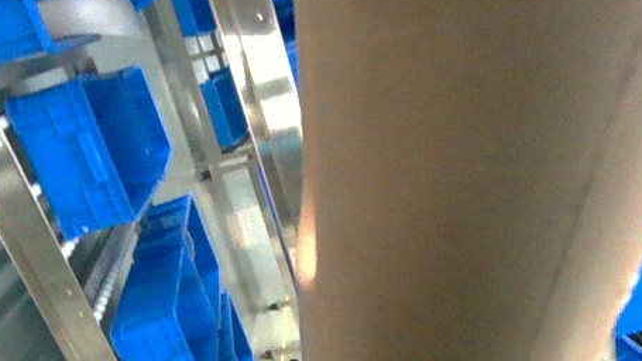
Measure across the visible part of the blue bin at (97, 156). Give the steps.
Physical span ≈ 28.7 cm
Edge pixels: (70, 81), (122, 221)
Span in pixels = √((122 − 70)² + (221 − 81)²) = 149 px
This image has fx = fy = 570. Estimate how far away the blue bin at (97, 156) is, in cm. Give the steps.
Distance from the camera = focal length × physical span ÷ span in pixels = 570 × 28.7 ÷ 149 = 109.8 cm
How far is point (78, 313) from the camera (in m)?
1.132
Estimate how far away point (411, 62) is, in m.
0.044
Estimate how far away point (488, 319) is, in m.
0.052
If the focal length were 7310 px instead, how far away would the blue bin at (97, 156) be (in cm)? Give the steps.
Distance from the camera = focal length × physical span ÷ span in pixels = 7310 × 28.7 ÷ 149 = 1408.0 cm
